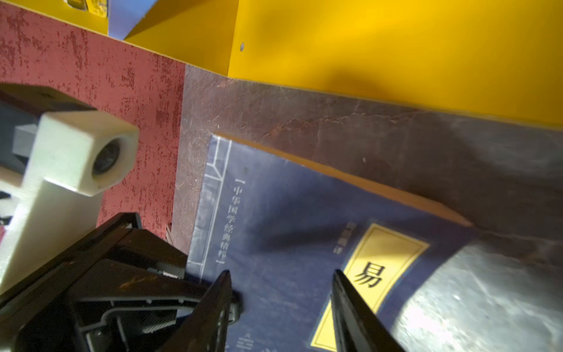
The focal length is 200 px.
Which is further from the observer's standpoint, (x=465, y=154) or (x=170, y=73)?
(x=170, y=73)

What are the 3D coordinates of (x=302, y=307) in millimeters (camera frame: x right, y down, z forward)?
(14, 76, 117)

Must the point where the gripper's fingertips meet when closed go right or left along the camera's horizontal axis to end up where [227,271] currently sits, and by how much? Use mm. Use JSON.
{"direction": "left", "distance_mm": 23}

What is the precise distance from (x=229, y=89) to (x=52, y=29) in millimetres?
386

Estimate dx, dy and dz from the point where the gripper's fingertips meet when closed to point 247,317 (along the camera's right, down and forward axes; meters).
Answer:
(-0.018, 0.034, 0.027)

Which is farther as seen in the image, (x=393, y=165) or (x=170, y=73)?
(x=170, y=73)

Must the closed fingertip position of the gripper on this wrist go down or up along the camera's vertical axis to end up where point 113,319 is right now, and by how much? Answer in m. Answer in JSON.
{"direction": "down", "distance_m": 0.020}

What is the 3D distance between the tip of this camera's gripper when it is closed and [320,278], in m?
0.028

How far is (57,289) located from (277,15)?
0.834ft

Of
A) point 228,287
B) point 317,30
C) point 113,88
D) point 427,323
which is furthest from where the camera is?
point 113,88

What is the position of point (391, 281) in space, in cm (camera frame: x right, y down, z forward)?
(6.2, 5.6, 10.8)

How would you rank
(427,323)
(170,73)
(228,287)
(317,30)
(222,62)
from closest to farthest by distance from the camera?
(228,287)
(427,323)
(317,30)
(222,62)
(170,73)

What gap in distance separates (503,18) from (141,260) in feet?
0.737

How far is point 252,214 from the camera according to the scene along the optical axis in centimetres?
10.1

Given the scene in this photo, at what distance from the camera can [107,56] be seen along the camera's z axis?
43.2 centimetres

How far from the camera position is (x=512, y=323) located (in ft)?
0.294

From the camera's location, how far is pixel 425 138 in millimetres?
117

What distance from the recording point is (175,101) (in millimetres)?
539

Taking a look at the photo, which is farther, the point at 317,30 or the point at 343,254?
the point at 317,30

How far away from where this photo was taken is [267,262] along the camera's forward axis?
4.29 inches

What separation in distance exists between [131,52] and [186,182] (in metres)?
0.307

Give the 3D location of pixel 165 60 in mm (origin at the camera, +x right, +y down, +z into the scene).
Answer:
(-285, -263, 498)

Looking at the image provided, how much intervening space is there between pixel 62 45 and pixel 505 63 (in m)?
0.637

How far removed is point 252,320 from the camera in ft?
0.400

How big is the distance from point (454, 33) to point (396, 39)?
3.0cm

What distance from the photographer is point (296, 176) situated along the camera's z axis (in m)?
0.093

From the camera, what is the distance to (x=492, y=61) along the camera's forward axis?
94 mm
